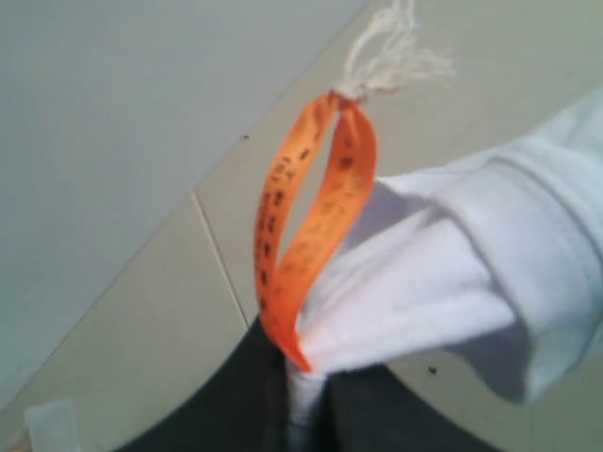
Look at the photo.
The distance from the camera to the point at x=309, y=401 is 3.3 in.
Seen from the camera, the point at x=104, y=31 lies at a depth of 18.3 in.
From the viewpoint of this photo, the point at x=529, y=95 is 16.3 in away.
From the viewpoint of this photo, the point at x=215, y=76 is 21.5 in away.
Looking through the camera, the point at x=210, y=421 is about 2.6 in away.
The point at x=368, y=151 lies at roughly 3.8 in from the camera.
